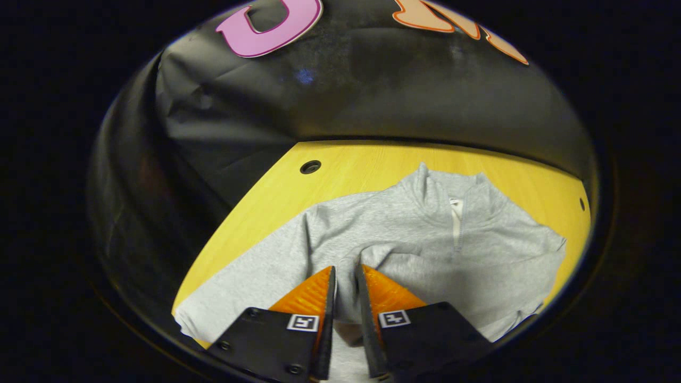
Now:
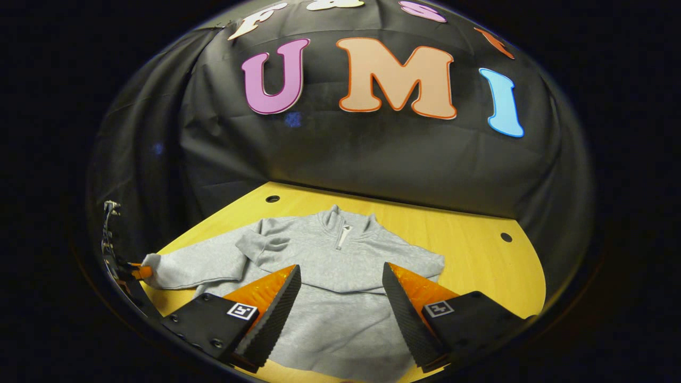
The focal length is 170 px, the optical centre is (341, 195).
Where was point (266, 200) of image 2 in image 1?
[301, 170]
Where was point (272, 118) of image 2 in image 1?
[279, 54]
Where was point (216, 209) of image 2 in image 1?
[240, 196]
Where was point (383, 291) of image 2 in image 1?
[518, 309]
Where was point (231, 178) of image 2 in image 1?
[246, 152]
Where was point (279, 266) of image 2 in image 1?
hidden
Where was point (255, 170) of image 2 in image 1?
[274, 132]
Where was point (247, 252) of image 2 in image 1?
hidden
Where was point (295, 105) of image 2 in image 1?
[314, 28]
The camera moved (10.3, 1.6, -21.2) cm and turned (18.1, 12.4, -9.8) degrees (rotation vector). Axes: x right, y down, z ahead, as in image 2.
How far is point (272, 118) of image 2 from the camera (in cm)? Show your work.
Same point in image 1: (279, 54)
Lens distortion: too large to triangulate
Depth ≈ 51.5 cm
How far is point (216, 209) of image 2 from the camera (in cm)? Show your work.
Same point in image 1: (240, 196)
Lens distortion: too large to triangulate
Depth ≈ 69.5 cm
